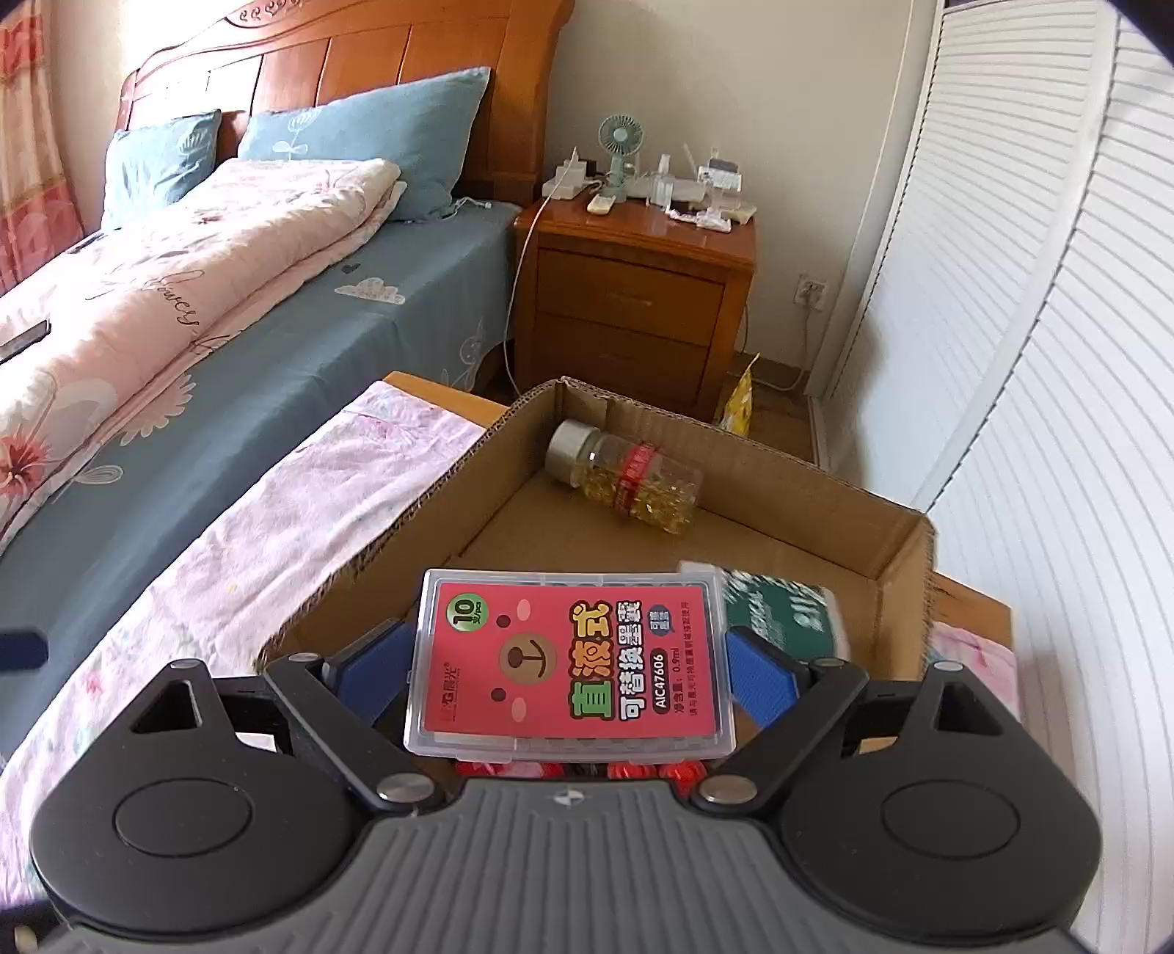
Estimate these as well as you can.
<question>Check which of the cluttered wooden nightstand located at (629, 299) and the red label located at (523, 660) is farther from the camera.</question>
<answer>the cluttered wooden nightstand</answer>
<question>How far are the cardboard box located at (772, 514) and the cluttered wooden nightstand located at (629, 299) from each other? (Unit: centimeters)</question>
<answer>~82.8 centimeters</answer>
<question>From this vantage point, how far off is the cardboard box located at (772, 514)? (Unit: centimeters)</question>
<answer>~32.4 centimeters</answer>
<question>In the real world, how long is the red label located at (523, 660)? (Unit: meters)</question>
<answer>~0.070 meters</answer>
